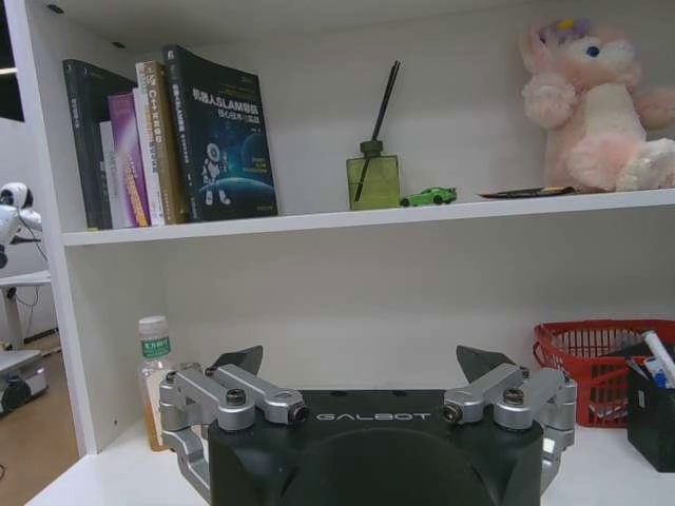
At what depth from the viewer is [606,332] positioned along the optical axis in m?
0.729

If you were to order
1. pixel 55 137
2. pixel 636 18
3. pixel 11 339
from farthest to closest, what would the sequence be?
pixel 11 339 > pixel 636 18 > pixel 55 137

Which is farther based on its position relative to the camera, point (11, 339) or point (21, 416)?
point (11, 339)

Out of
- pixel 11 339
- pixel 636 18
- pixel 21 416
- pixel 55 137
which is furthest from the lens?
pixel 11 339

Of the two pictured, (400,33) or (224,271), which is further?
(224,271)

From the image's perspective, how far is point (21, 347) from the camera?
3464mm

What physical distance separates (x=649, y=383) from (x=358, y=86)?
24.46 inches

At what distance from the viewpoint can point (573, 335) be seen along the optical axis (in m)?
0.739

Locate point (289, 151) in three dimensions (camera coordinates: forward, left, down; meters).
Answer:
(0.768, 0.092, -0.198)

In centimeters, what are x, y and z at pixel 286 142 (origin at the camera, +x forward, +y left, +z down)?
(76.7, 9.8, -21.4)

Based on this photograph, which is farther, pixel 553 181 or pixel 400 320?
pixel 400 320

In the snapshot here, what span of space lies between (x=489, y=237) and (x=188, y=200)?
20.08 inches

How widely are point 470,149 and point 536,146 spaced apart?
109 millimetres

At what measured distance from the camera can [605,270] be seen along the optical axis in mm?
724

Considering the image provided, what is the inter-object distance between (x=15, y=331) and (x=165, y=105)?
377.5 cm

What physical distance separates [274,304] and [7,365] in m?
2.659

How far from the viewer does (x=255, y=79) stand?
74.3 cm

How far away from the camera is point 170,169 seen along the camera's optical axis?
60.4 cm

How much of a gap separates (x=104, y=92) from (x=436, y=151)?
0.556 m

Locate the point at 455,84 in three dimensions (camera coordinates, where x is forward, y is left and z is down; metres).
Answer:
(0.717, -0.200, -0.301)

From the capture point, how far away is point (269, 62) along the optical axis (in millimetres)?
749

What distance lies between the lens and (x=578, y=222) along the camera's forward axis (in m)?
0.718

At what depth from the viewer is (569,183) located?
0.593 m
